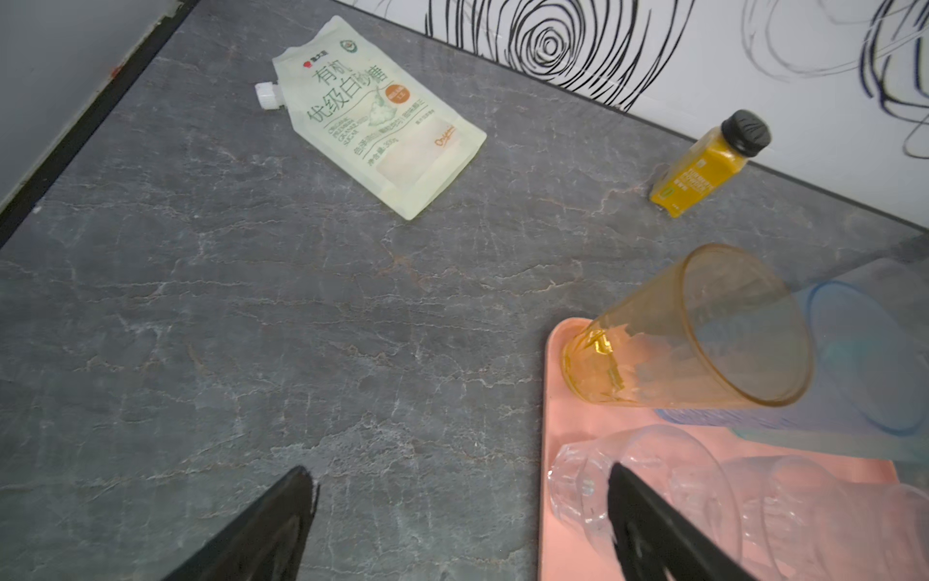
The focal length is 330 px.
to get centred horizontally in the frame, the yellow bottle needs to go left.
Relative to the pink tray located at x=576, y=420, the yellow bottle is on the right in the image.
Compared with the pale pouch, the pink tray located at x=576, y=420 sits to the right in the photo.
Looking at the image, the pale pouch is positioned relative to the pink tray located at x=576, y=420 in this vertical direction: up.
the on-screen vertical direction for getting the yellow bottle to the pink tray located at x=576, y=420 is down
